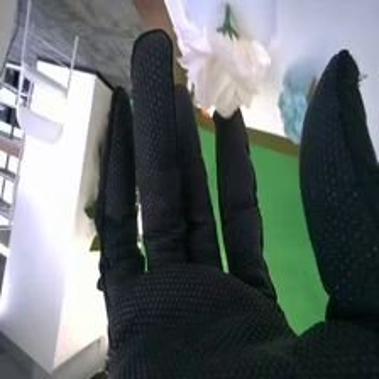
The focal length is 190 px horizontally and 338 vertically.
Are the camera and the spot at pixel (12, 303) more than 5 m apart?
no
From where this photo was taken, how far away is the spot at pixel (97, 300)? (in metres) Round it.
3.1 m
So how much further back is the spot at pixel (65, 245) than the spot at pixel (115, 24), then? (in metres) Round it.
0.8 m
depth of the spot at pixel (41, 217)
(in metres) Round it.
2.6 m
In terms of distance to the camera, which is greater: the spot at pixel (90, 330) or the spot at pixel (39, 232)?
the spot at pixel (90, 330)
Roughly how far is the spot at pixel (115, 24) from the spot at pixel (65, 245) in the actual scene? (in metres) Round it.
1.8 m
